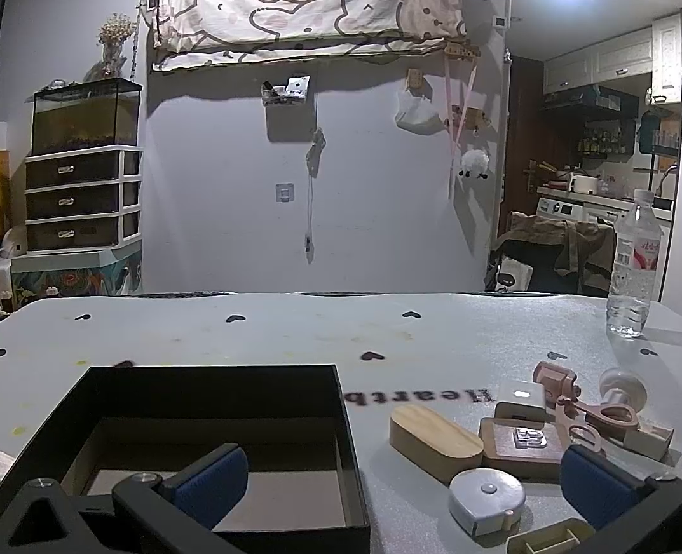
What's the depth to the open black box at column 201, row 401 in cm? Round it.
32 centimeters, roughly.
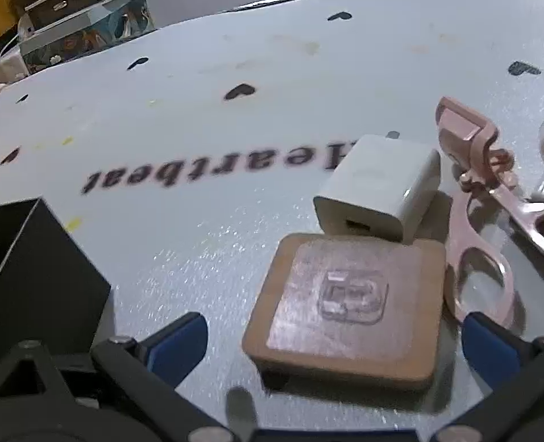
What's the depth to the pink eyelash curler at column 459, row 226 in cm? Round it.
17 centimeters, roughly.
